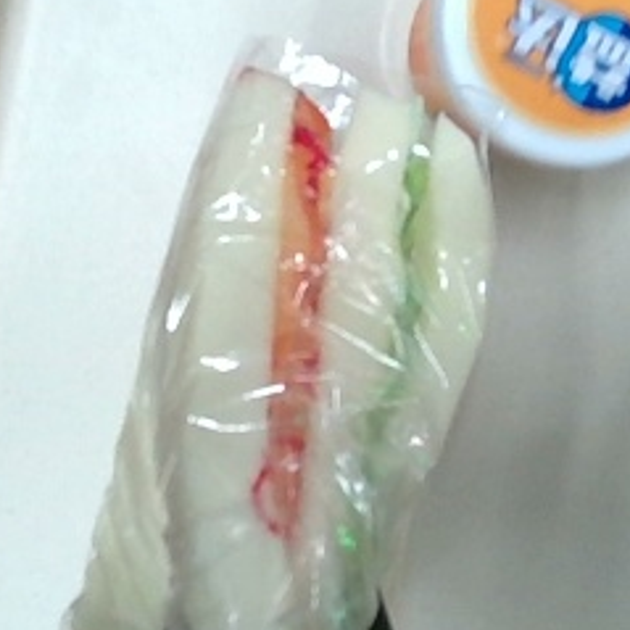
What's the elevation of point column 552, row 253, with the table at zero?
0.000 metres
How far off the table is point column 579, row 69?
0.084 metres
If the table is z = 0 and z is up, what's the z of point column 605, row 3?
0.084 metres
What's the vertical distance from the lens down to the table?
0.272 metres
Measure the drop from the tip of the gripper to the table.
0.126 metres
